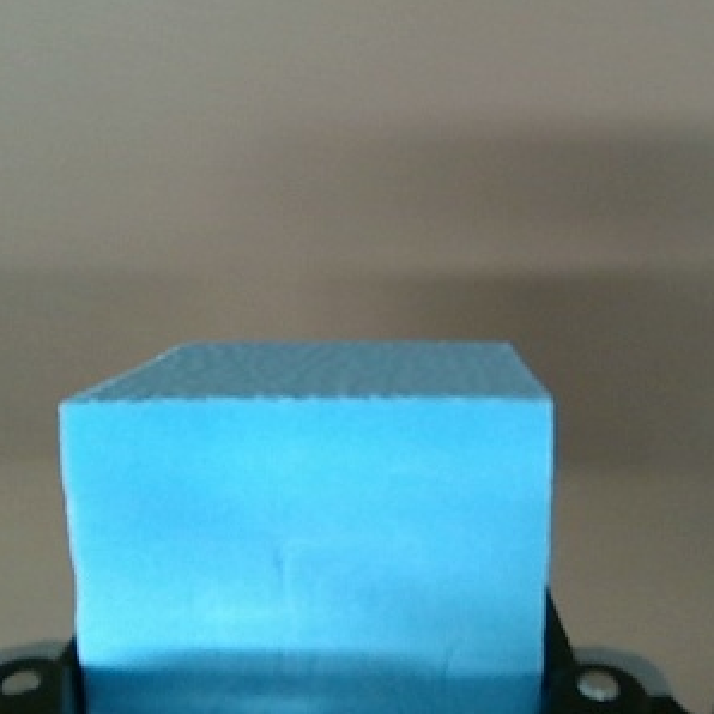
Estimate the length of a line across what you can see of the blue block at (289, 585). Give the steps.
Real size: about 5.8 cm
Edges: (77, 585), (545, 585)
Apparent size = 545 - 77 = 468 px
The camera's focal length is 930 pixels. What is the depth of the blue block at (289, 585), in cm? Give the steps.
Distance from the camera = focal length * real size / apparent size = 930 * 5.8 / 468 = 11.5 cm
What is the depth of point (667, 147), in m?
0.283
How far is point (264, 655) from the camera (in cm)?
11.5
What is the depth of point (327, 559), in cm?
11.4
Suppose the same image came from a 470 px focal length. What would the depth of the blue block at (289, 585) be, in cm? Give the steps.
Distance from the camera = focal length * real size / apparent size = 470 * 5.8 / 468 = 5.8 cm
